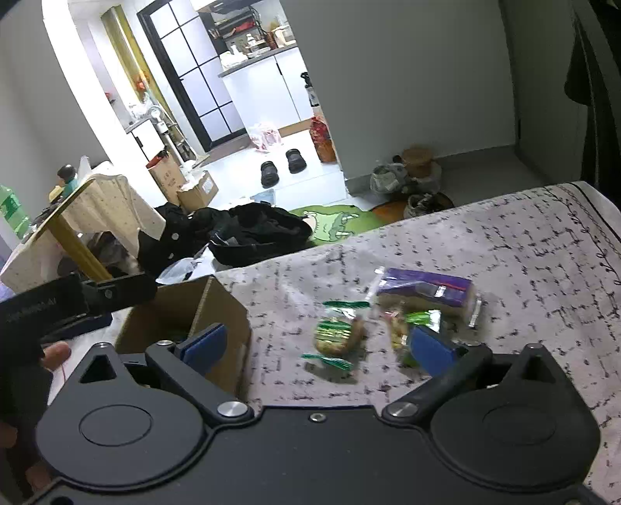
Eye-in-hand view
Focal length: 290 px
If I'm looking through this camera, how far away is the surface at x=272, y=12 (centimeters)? 191.1 cm
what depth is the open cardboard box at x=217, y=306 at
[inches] 12.3 in
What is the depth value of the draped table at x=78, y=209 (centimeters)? 91.8 cm
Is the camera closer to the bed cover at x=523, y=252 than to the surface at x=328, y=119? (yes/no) yes
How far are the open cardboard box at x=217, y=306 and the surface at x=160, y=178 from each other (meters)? 1.683 m
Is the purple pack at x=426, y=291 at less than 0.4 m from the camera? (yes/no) yes
